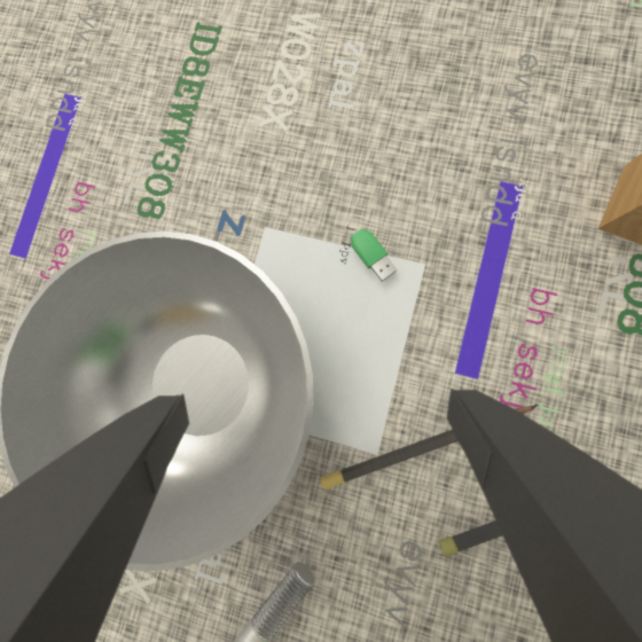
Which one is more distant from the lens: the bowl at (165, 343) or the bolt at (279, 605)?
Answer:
The bowl
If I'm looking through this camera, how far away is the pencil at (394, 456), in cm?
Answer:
About 22.2 centimetres
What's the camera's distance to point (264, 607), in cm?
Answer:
About 21.3 centimetres
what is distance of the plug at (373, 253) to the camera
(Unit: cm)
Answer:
About 23.6 centimetres
